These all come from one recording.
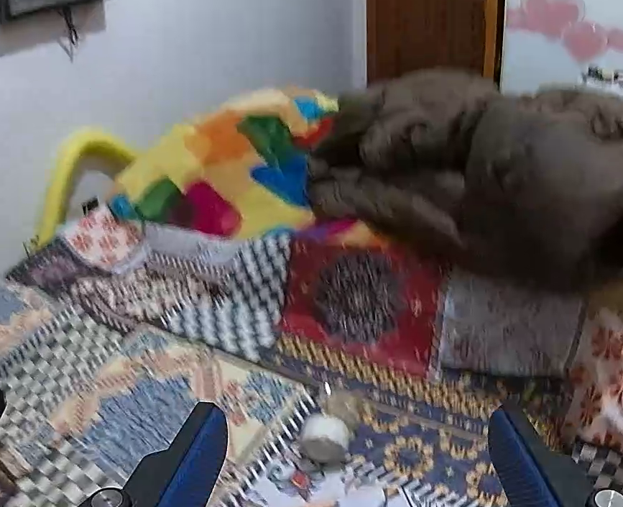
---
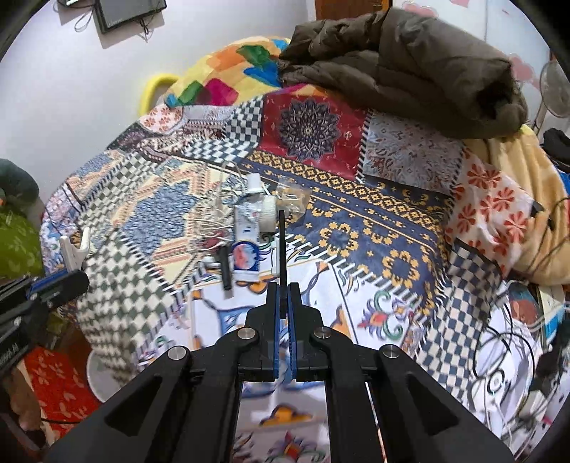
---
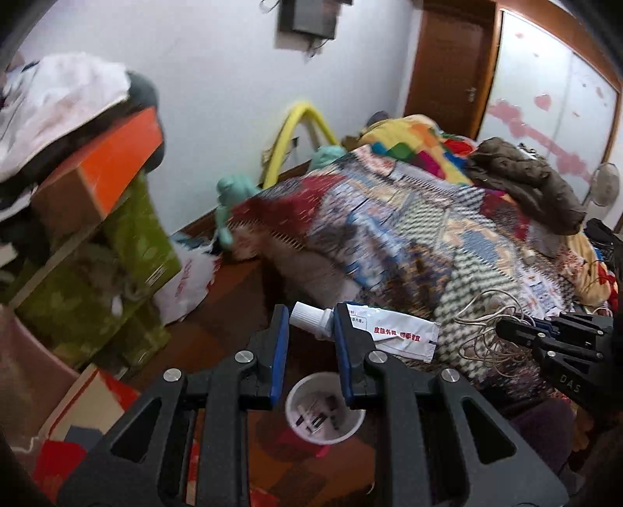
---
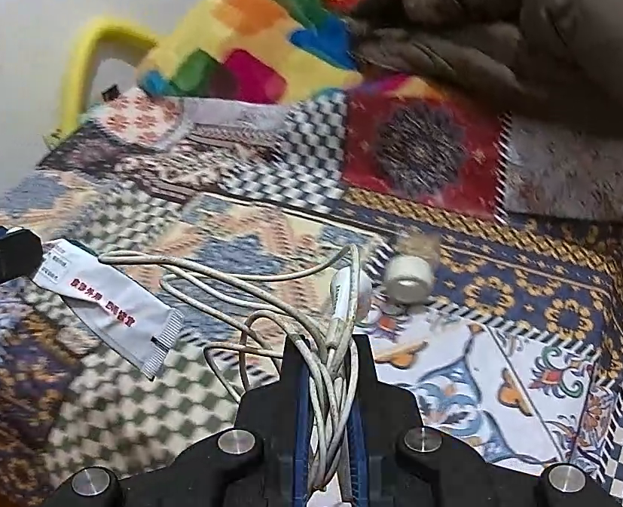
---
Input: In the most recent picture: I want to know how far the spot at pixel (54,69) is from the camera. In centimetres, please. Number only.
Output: 117.2
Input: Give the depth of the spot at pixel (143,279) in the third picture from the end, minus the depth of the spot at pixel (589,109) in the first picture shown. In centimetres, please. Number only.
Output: -33.0
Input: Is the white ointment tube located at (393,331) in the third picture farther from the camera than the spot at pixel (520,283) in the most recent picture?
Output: No
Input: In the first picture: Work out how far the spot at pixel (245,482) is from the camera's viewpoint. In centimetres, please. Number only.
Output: 32.2
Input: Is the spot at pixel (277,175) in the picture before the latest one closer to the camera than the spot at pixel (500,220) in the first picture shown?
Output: No
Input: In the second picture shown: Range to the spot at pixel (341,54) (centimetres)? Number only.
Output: 27.0
